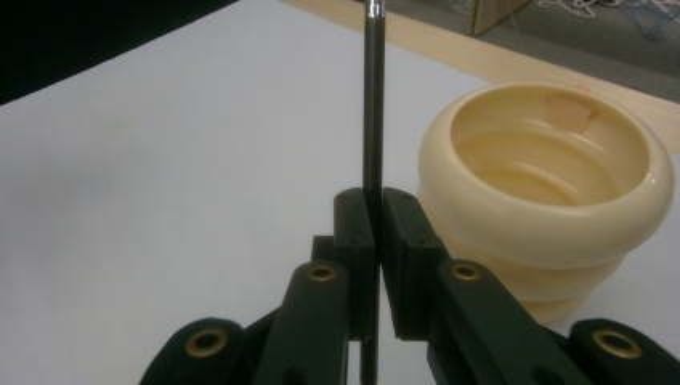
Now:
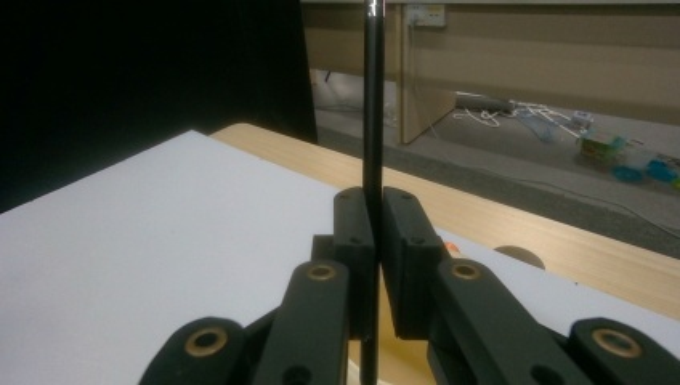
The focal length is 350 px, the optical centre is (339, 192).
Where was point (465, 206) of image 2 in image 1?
[565, 83]
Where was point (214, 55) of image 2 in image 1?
out of view
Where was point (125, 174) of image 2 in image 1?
[197, 34]
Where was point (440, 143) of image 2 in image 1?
[516, 36]
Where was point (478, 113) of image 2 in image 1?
[571, 0]
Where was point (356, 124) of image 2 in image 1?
[422, 10]
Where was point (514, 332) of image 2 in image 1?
on the gripper
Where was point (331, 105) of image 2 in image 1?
out of view
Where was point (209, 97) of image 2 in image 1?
out of view
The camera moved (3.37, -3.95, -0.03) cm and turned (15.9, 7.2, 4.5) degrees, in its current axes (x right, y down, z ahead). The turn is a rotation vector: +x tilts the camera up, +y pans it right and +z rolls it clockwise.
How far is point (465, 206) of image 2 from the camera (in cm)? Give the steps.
Same point in image 1: (565, 83)
Lens distortion: small
Corrected for the turn = (565, 83) rotated by (-15.9, -7.2, -4.5) degrees = (494, 173)
Disparity in y = 173 − 206 = -33 px
Pixels from centre = 173 − 192 = -19 px
Depth = (focal length × move down − pixels from centre × move ahead) ÷ disparity = (350 × (-3.95) − (-19) × (-0.03)) ÷ (-33) = (-1382.5 − 0.57) ÷ (-33) = -1383.07 ÷ (-33) = 41.9 cm
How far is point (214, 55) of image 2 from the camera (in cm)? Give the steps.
Same point in image 1: out of view, so can't triangulate
Depth by eye ≈ 106.1 cm
